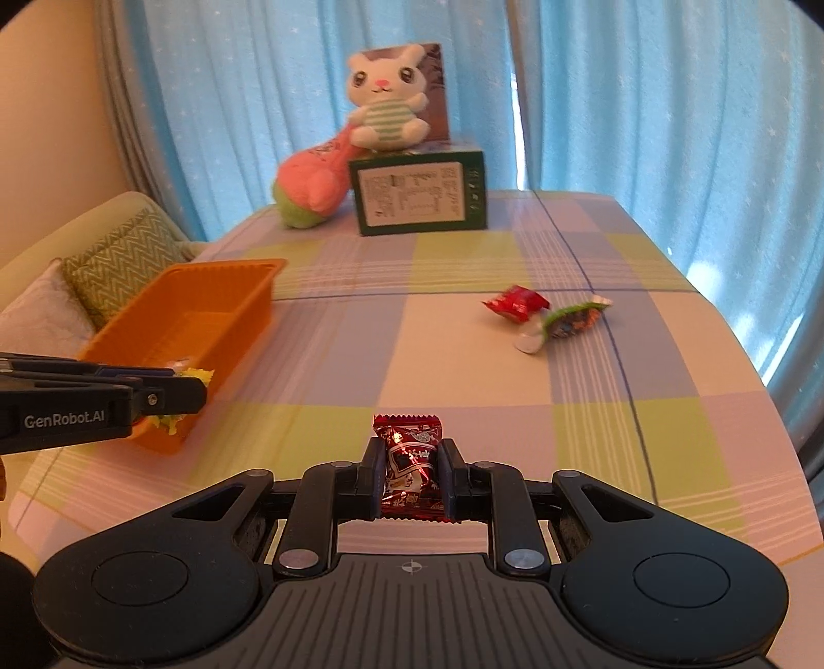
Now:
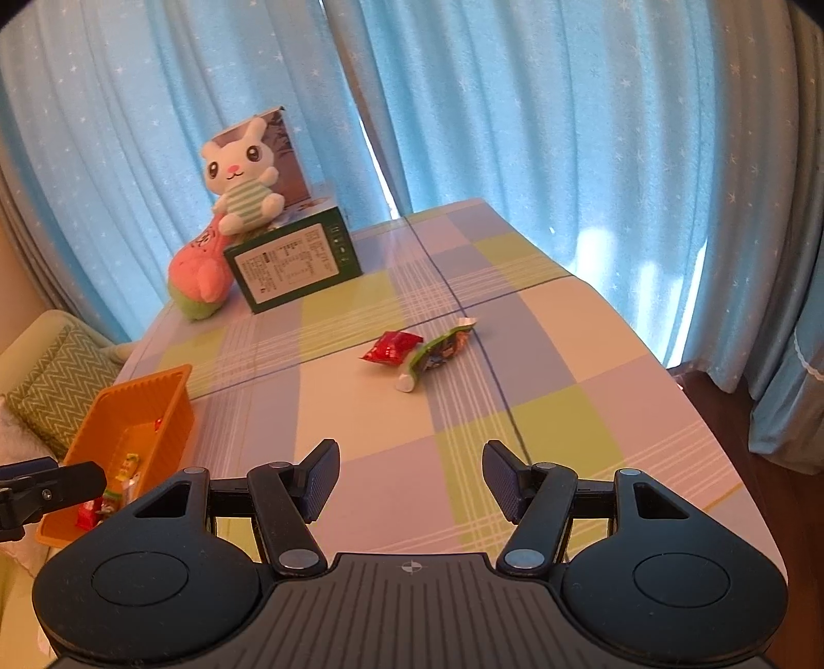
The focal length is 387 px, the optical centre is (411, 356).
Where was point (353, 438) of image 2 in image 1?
[458, 385]
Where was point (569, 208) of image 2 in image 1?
[690, 235]
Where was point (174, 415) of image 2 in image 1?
[253, 306]
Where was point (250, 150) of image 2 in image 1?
[404, 70]
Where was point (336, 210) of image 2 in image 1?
[480, 154]
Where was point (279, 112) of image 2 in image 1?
[439, 46]
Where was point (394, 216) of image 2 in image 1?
[522, 188]
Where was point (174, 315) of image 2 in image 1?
[269, 218]
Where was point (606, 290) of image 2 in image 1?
hidden
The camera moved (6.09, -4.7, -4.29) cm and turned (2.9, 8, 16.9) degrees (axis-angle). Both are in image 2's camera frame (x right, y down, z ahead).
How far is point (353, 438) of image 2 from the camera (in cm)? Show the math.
Match in image 1: (458, 385)
Lens distortion: small
Without the rotation = (458, 385) rotated by (-2.9, -8, -16.9) degrees = (414, 397)
Parallax in x = 414 - 353 = 61 px
Pixels from centre = 414 - 411 = 3 px
Depth = (focal length * move right - pixels from centre * move ahead) / parallax = (387 * 6.09 - 3 * (-4.29)) / 61 = (2356.83 - (-12.87)) / 61 = 2369.7 / 61 = 38.8 cm
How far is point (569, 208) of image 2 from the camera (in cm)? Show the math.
Match in image 1: (690, 235)
Lens distortion: too large to triangulate
Estimated depth: about 82.0 cm
